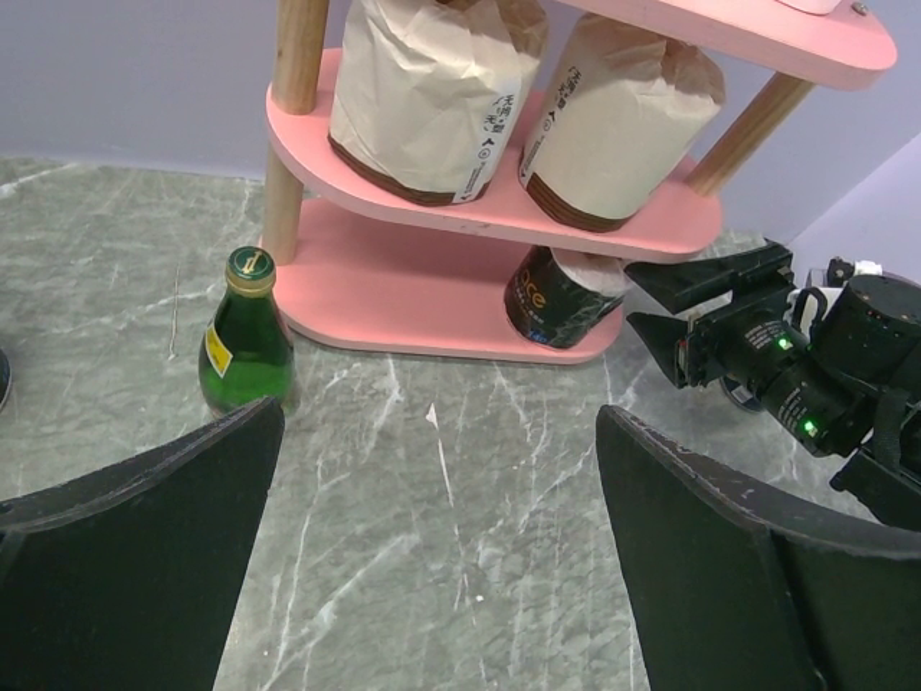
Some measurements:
What is the position of the cream-beige paper towel roll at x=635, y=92 relative to the gripper's fingertip point, as x, y, z in m with camera axes x right, y down, z forward?
(0.114, -0.174, 0.191)

